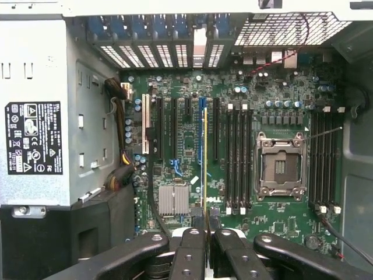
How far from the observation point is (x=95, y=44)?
0.24 metres

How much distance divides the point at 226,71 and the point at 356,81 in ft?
0.57

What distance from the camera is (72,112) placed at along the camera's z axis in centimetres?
20.7

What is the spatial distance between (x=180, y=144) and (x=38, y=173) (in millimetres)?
189

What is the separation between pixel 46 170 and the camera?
0.20 m

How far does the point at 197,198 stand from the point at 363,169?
22.6 cm

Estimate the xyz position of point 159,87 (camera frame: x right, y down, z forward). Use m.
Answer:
(-0.039, -0.082, 0.340)

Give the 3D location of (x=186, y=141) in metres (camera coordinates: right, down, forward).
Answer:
(0.001, -0.002, 0.342)

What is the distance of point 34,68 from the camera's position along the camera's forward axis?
0.20 m

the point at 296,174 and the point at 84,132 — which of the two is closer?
the point at 84,132

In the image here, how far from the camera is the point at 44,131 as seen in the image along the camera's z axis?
0.20 m

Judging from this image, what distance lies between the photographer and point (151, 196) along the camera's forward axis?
1.128 ft

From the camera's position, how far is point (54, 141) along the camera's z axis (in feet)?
0.66

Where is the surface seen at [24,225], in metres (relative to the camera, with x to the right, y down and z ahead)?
(-0.145, 0.073, 0.203)

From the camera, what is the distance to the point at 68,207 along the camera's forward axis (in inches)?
7.96

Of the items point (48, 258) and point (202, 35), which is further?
point (202, 35)

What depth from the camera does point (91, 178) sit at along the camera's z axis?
247 millimetres

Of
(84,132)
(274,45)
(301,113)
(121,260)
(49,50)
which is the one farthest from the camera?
(301,113)

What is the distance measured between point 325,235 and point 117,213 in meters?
0.30

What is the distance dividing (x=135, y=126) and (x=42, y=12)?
179 millimetres

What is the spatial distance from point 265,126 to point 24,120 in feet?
0.96

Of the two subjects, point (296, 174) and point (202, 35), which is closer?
point (202, 35)

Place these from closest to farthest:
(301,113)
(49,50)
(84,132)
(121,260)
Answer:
(121,260), (49,50), (84,132), (301,113)
